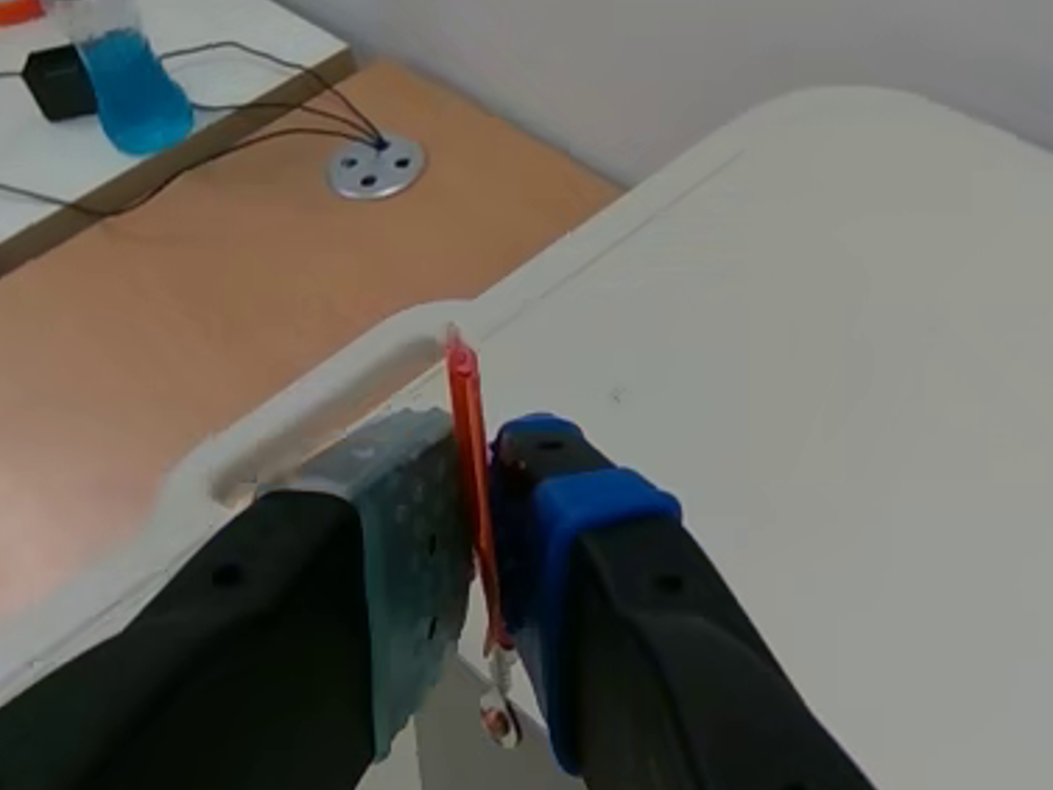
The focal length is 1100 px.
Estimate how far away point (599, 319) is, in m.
0.403
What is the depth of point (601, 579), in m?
0.092
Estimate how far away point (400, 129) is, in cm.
86.1
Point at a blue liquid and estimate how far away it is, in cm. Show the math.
Location: (143, 110)
Edge pixels: (119, 33), (157, 149)
Apparent size = √((157 - 119)² + (149 - 33)²) = 122 px
Physical size ≈ 8.9 cm
Distance = focal length × physical size / apparent size = 1100 × 8.9 / 122 = 80.2 cm
